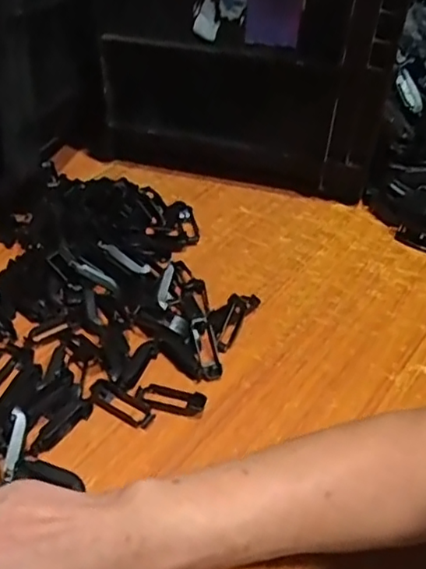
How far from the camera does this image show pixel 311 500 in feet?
1.03

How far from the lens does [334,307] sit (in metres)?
0.56

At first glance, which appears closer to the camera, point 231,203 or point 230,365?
point 230,365

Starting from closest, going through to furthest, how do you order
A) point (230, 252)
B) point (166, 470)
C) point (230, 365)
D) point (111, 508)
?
point (111, 508)
point (166, 470)
point (230, 365)
point (230, 252)

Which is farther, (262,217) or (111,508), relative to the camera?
(262,217)

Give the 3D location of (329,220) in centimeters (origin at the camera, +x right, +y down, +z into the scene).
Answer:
(12.5, -6.9, 65.3)

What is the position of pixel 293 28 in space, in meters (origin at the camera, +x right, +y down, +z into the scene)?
(0.076, -0.239, 0.576)

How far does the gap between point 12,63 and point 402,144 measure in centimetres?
39.7

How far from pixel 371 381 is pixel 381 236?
0.645ft

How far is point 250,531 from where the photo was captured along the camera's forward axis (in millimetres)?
304

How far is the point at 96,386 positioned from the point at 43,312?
0.10 metres

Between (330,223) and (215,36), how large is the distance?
0.22 meters

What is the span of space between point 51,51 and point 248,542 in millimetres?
571

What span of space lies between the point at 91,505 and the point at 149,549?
41mm

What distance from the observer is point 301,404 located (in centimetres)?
47.8

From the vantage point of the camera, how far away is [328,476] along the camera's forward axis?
0.32 meters

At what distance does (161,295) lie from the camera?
53.5cm

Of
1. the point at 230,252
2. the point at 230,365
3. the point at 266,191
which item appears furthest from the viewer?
the point at 266,191

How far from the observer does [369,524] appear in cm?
31.6

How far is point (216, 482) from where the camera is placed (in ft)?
1.04

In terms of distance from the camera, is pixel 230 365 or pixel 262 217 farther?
pixel 262 217

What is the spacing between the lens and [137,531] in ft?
0.95

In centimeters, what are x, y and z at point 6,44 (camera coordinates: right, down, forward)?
(-17.6, -20.4, 51.7)
